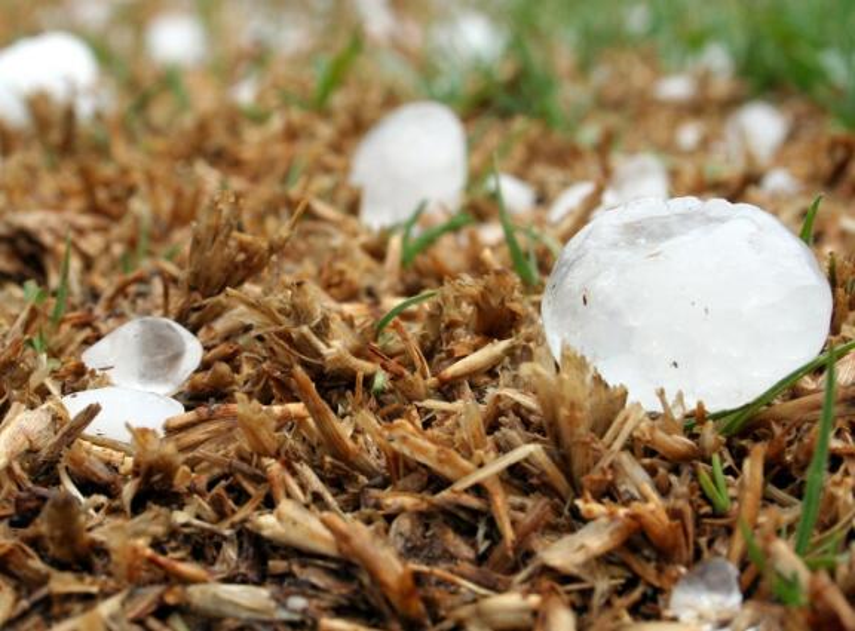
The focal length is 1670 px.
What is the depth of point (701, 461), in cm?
23.8
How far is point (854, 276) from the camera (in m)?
0.270
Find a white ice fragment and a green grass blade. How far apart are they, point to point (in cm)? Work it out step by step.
White ice fragment: at (688, 299), depth ~ 23.7 cm
Green grass blade: at (817, 463), depth ~ 21.8 cm
Offset in the image plane ~ 2.6 cm
Depth offset = 23.7 - 21.8 = 1.9 cm
Distance = sqrt(offset in the image plane**2 + depth offset**2) = sqrt(2.6**2 + 1.9**2) = 3.2 cm
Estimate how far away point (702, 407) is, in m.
0.237
